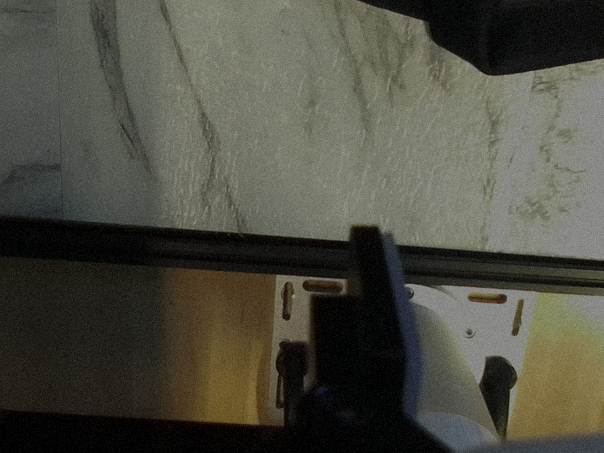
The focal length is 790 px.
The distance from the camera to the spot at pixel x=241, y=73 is 20.3 inches.
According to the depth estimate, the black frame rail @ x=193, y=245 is 21.5 inches from the camera.
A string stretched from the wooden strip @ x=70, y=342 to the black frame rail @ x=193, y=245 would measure 5.2 inches.
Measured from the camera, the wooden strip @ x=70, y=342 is 23.2 inches away.
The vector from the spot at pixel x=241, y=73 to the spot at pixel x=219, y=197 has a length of 3.4 inches.
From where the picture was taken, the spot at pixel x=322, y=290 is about 22.3 inches away.
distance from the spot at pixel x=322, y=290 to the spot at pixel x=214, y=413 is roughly 5.4 inches
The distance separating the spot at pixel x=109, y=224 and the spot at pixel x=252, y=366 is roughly 5.9 inches.
